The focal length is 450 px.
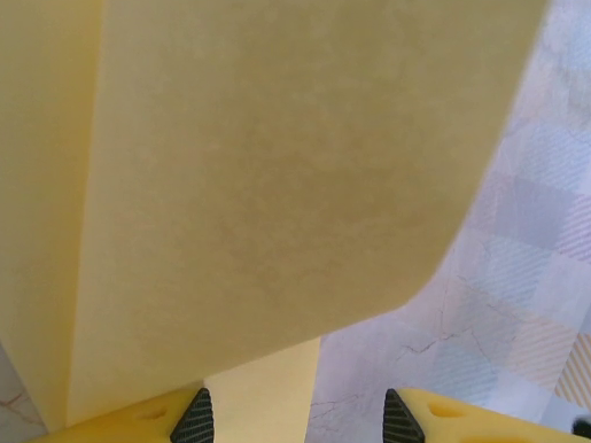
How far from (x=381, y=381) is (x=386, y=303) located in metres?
0.038

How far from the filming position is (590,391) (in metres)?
0.540

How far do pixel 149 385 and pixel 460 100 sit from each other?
113 mm

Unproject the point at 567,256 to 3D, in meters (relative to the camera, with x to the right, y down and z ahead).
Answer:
(0.201, 0.026, 0.332)

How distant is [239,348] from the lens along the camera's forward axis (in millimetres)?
94

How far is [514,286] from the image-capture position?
24.8 cm

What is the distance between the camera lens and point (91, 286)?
0.221 ft

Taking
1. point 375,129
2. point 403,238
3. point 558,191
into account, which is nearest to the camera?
point 375,129

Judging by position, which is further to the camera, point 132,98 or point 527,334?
point 527,334

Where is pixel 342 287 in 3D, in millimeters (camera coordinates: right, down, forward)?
(12, 17, 115)

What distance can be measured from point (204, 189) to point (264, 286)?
27mm

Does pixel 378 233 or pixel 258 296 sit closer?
pixel 258 296

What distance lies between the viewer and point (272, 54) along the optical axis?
80mm

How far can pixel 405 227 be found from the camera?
0.130 m

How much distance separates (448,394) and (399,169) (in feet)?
0.486

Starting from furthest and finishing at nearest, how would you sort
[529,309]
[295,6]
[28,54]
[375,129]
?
[529,309], [375,129], [295,6], [28,54]

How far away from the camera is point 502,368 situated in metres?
0.286

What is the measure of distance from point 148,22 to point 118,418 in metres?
0.062

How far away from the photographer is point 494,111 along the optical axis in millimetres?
152

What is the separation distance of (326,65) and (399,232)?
2.23 inches

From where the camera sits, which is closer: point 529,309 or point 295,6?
point 295,6

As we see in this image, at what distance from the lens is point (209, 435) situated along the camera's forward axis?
0.297ft

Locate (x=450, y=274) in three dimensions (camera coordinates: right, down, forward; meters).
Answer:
(0.059, 0.020, 0.172)
